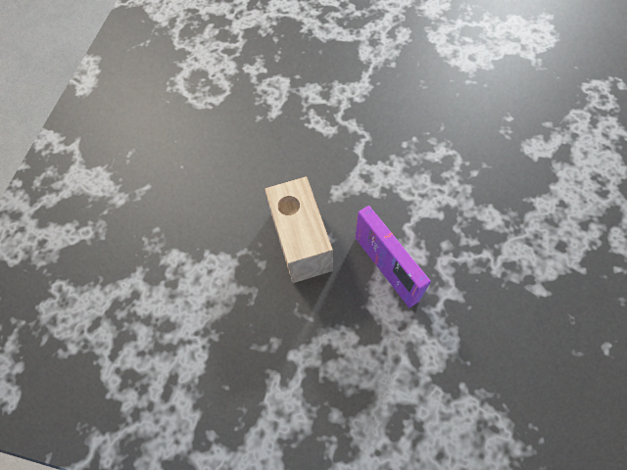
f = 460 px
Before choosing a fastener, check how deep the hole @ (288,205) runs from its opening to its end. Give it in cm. Approximately 1.0 cm.
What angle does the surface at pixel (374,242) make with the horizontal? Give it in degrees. Approximately 89 deg.
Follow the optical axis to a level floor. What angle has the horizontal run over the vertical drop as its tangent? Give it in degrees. Approximately 25 deg.
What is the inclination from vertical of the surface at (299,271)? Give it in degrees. Approximately 0 deg.
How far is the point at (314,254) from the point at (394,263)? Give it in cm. Approximately 6.1 cm.
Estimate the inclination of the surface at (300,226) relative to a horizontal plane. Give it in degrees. Approximately 0 deg.
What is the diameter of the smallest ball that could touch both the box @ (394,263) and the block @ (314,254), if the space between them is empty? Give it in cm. Approximately 2.8 cm.
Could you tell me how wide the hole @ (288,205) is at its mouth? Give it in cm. Approximately 1.8 cm.
